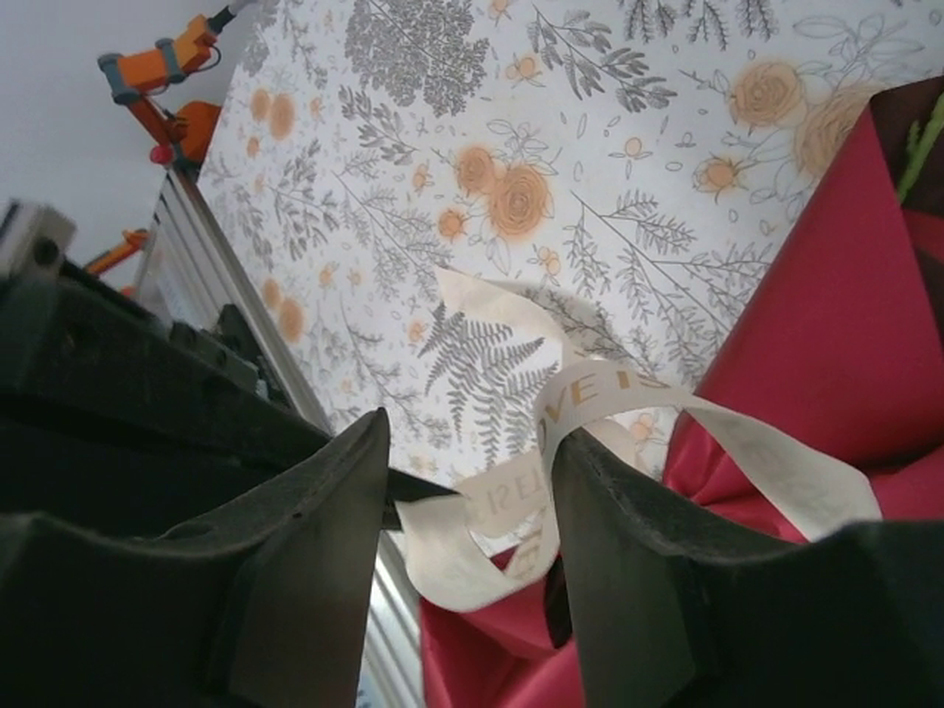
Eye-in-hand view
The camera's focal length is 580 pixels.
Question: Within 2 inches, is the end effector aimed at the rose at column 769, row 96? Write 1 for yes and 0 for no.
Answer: 0

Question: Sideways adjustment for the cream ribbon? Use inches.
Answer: right 3.6 inches

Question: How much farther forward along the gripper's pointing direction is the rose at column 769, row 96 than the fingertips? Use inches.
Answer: 6.8 inches

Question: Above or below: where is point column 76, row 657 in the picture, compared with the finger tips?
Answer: below

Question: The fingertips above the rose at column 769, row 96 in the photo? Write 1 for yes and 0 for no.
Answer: 0

